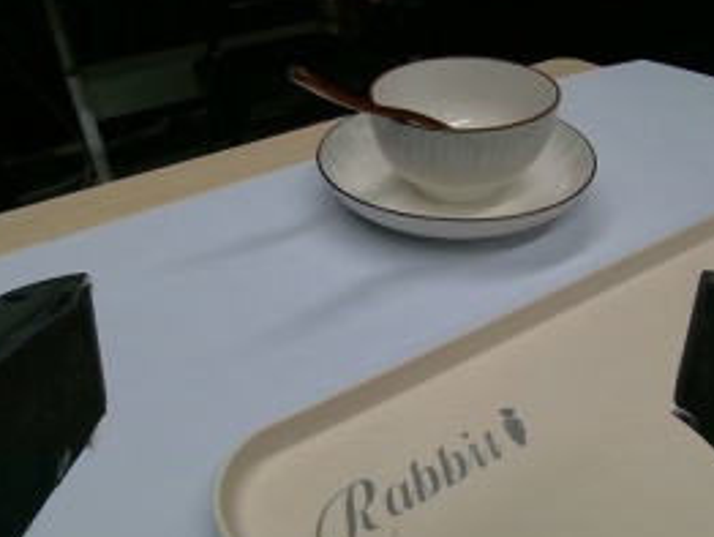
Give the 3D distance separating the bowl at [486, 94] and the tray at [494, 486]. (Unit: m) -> around 0.274 metres
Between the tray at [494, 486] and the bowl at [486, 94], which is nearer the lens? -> the tray
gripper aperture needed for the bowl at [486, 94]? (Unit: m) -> around 0.102 metres
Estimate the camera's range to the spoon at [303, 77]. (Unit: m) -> around 0.278 metres
